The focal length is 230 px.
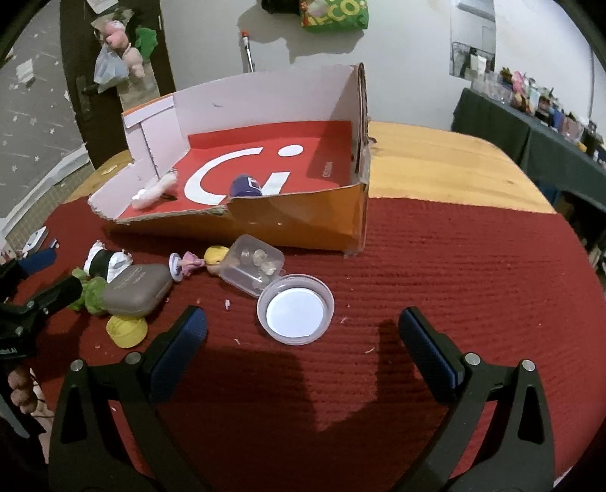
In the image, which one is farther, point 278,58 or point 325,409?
point 278,58

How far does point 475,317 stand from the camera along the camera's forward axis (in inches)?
4.29

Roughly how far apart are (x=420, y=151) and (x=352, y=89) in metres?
0.131

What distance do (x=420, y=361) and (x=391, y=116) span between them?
1381 millimetres

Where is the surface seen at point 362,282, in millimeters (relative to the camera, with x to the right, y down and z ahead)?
(38, 25, 139)

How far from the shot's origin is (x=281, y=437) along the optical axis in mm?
80

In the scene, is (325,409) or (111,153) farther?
(111,153)

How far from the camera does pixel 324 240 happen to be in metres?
0.148

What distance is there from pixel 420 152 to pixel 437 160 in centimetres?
2.9

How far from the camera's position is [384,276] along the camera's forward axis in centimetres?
14.0

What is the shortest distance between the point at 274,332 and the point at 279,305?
18mm

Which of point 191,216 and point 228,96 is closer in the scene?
point 191,216

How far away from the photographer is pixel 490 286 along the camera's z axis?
0.396 ft

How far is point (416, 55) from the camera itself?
2.693 feet

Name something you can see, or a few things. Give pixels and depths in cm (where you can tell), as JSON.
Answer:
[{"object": "clear container", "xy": [254, 265]}, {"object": "white fluffy scrunchie", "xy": [155, 189], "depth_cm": 20.4}, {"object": "purple bottle", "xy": [246, 186], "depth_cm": 17.2}, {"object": "small pink doll", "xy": [197, 261], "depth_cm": 14.7}, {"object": "open cardboard box", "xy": [303, 223], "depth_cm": 13.3}, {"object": "grey case", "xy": [136, 290], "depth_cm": 11.7}]

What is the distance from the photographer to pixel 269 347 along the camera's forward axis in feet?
0.378

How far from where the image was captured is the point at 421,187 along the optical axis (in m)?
0.217

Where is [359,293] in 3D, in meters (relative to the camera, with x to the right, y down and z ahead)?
(0.035, 0.031, 0.134)
